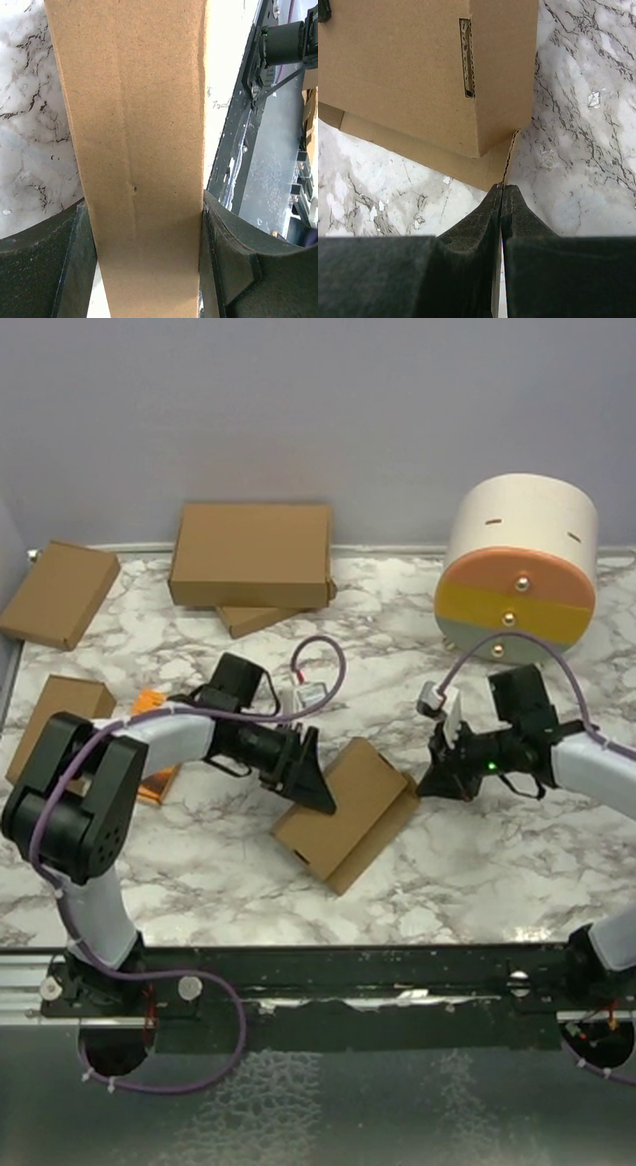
What's the approach-axis offset to the box at x=400, y=60 from the fingertips? No need to be exact. Reply in plain English.
Along the gripper's pointing direction, the box at x=400, y=60 lies ahead of the fingertips by 3 centimetres.

Quick one: lateral offset from the jaws to the box at x=400, y=60? No need to be exact. Reply in plain English.
The left/right displacement of the box at x=400, y=60 relative to the tool tip is 5 centimetres to the left.

